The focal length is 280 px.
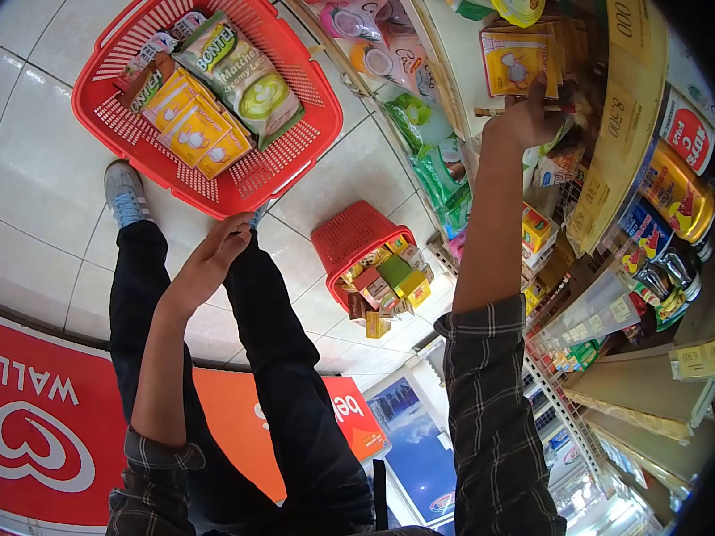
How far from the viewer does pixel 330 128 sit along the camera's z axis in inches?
16.74

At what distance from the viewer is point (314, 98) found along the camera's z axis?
1.313ft

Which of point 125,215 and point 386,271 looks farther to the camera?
point 386,271

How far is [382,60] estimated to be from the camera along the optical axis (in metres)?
0.347

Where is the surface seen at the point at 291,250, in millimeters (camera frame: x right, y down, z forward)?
(-204, -55, 841)

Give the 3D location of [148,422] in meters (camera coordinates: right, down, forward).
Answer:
(-0.217, 0.166, 0.193)

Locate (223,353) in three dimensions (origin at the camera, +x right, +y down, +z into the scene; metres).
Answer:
(-0.551, 0.358, 1.007)

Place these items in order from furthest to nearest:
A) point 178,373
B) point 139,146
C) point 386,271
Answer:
point 386,271, point 139,146, point 178,373

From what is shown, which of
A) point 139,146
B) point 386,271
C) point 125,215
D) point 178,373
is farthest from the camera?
point 386,271

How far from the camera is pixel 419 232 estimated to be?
113.3cm

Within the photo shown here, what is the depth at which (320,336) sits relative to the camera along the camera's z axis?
1353 mm

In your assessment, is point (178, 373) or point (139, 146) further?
point (139, 146)

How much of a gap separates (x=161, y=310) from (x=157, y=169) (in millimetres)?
226

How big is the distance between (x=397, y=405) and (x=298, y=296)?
208.7cm

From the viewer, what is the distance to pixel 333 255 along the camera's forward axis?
754 millimetres

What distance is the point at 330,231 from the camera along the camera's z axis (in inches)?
31.94

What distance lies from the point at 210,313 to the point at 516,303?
899 millimetres

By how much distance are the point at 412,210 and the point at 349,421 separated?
3.935 feet

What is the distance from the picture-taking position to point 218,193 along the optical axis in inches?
17.36

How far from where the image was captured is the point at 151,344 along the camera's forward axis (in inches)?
8.73

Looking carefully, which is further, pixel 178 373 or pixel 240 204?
pixel 240 204

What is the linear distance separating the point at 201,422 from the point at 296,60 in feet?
1.991

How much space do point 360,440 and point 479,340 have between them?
4.664 feet
